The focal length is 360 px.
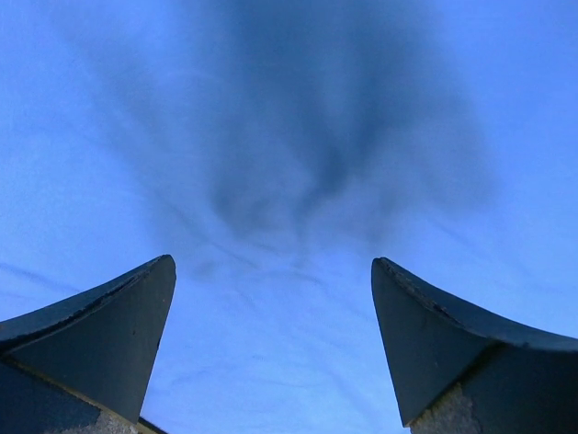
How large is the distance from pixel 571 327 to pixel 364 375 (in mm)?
130

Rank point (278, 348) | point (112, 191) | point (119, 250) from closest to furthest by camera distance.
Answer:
1. point (112, 191)
2. point (119, 250)
3. point (278, 348)

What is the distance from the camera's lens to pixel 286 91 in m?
0.144

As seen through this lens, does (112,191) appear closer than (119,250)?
Yes

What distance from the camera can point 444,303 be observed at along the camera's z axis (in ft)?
0.306

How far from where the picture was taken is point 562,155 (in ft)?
0.487

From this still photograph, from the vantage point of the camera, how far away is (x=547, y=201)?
0.530 feet

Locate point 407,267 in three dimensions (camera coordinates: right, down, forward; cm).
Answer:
(6.3, 2.7, 19.3)

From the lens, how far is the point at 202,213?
0.604ft

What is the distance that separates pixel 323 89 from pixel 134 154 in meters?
0.091

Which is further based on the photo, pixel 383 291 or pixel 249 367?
pixel 249 367

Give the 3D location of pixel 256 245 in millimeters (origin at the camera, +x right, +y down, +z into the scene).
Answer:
(-17, 16, 194)

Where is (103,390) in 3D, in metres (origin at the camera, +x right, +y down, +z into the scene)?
(-0.048, 0.045, 0.091)

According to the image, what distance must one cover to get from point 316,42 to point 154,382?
28.0cm

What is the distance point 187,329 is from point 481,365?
21.1 centimetres

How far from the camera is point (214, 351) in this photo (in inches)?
10.07

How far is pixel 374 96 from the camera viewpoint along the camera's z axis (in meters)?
0.142

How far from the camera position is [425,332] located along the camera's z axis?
0.304ft

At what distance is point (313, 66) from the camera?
0.138m

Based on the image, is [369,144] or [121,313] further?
[369,144]

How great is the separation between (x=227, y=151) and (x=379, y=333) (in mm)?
149

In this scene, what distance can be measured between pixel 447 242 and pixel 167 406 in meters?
0.277

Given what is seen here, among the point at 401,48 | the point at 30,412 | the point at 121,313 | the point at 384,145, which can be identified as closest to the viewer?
the point at 30,412
